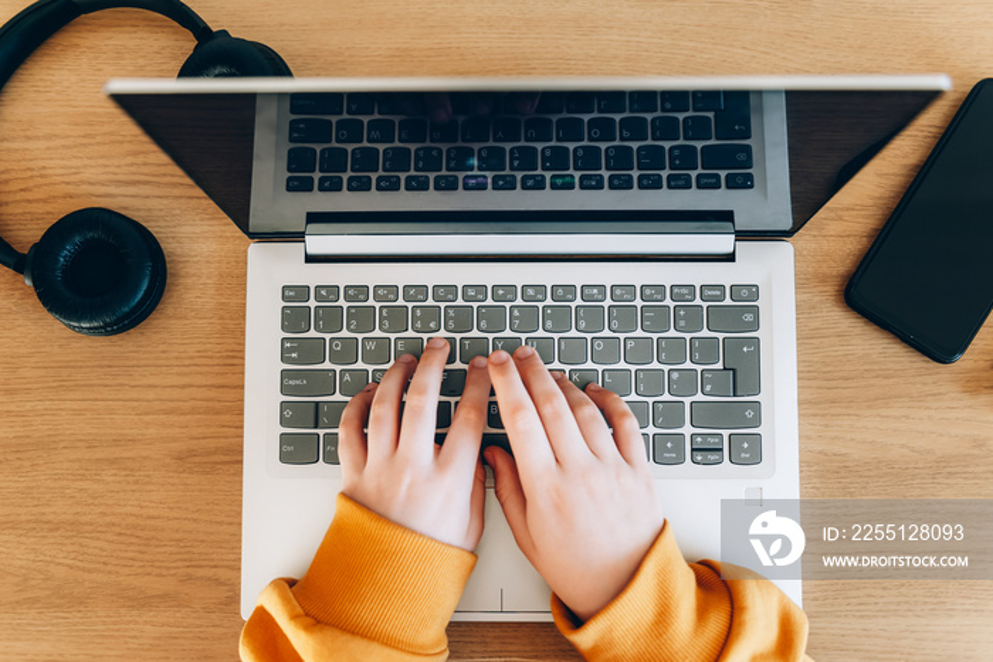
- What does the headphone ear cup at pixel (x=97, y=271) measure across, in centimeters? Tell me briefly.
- The estimated width of the headphone ear cup at pixel (x=97, y=271) is 7.6 cm.
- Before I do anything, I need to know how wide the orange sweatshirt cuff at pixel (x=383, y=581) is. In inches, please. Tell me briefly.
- To grasp the orange sweatshirt cuff at pixel (x=383, y=581), the gripper must open about 3.0 in.
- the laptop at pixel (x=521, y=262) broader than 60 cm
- nope
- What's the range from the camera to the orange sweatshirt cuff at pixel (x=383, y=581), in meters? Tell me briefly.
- Along the camera's viewing axis, the orange sweatshirt cuff at pixel (x=383, y=581) is 0.397 m out.
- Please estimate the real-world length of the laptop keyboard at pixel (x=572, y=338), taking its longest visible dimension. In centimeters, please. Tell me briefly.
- The real-world length of the laptop keyboard at pixel (x=572, y=338) comes to approximately 26.0 cm.
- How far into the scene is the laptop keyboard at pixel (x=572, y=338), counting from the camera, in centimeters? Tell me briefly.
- The distance between the lens and the laptop keyboard at pixel (x=572, y=338) is 43.0 cm.
